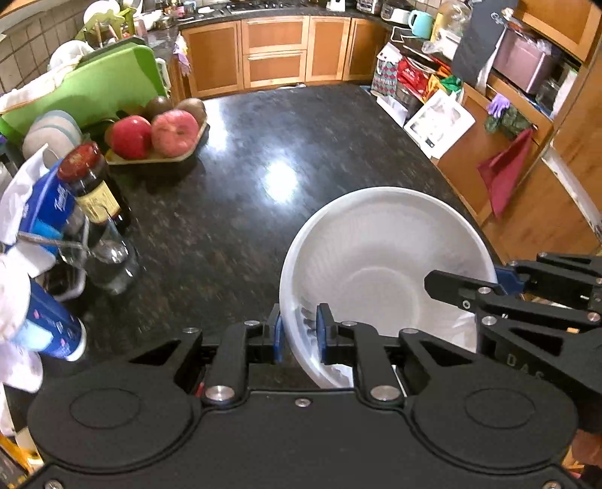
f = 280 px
[request] the depth at pixel (399, 165) in centimetres?
[reply] Approx. 42.0 cm
[request] At which pixel can you see a dark sauce jar, and how far away, in centimetres?
[reply] (91, 184), 24.7 cm
[request] At which pixel can you see any dark granite counter, and how far away, in centimetres?
[reply] (233, 211), 34.8 cm
[request] Find a white ribbed bowl. Give the pixel, then the depth in centimetres.
[reply] (383, 259), 17.9 cm
[request] How far do you reckon pixel (178, 307) is from pixel (487, 170) in centimetres?
[reply] Approx. 151.9 cm
